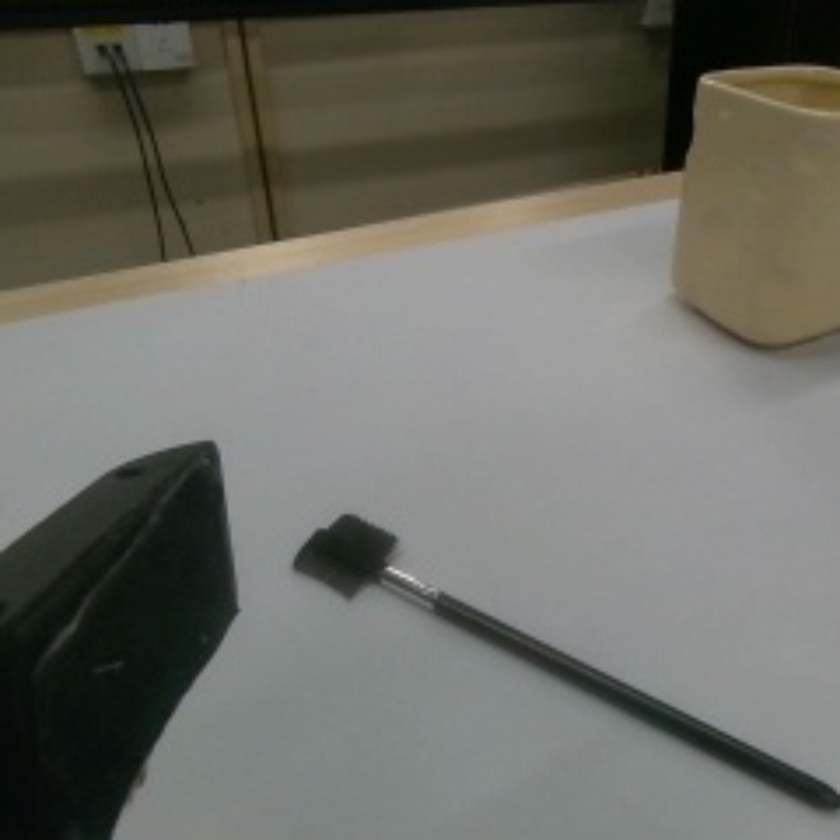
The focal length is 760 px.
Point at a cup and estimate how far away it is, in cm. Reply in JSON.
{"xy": [799, 201], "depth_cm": 31.0}
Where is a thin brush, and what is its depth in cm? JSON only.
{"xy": [554, 663], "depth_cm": 20.9}
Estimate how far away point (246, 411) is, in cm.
30.8
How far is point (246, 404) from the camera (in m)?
0.31
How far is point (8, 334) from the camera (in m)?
0.35
